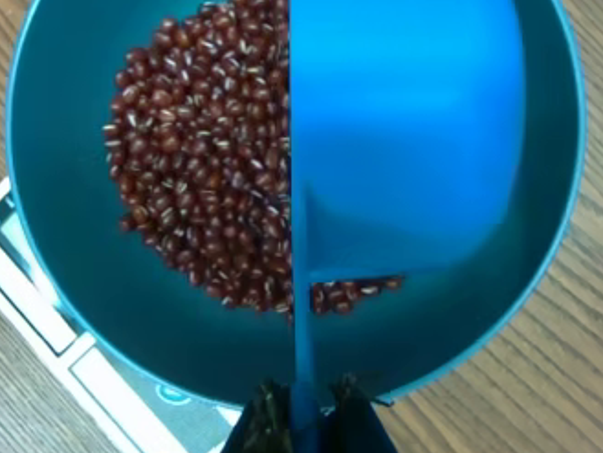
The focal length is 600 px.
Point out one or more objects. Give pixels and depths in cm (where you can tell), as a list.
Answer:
- bowl (57, 37): 18.6 cm
- scoop (405, 110)
- scale (21, 266)

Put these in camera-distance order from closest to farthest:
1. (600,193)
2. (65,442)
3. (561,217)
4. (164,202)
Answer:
(561,217) → (164,202) → (600,193) → (65,442)

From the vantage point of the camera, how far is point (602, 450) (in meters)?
0.265

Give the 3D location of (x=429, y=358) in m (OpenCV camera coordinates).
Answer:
(0.038, 0.039, 0.177)

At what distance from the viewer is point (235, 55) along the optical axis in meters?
0.217

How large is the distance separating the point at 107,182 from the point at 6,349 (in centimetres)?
12.3

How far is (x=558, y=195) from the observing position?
16.6cm

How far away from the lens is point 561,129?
0.552 feet

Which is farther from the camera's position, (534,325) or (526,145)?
(534,325)

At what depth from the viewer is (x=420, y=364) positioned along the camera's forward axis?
0.178 meters

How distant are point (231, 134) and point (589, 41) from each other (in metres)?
0.169

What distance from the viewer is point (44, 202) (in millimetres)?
187

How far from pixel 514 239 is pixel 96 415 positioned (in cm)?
19.5

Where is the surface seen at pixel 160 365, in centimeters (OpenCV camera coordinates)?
(-4.1, 4.1, 18.0)

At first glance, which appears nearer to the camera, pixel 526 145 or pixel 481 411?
pixel 526 145

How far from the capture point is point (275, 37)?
217mm

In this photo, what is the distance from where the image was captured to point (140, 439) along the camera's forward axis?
0.267 m

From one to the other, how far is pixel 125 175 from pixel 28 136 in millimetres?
40
